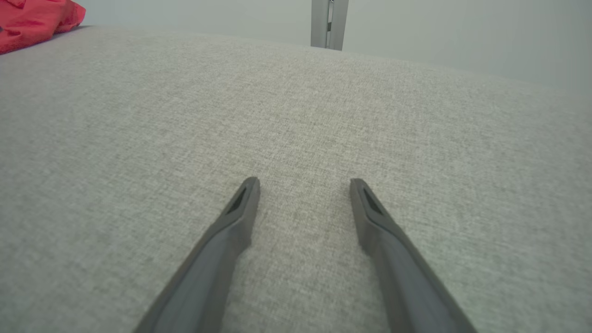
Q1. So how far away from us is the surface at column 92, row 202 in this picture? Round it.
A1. 4 in or so.

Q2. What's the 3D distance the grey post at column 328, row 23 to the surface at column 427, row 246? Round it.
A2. It's about 22 in.

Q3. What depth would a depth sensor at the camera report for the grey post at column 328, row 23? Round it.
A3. It's 20 in away.

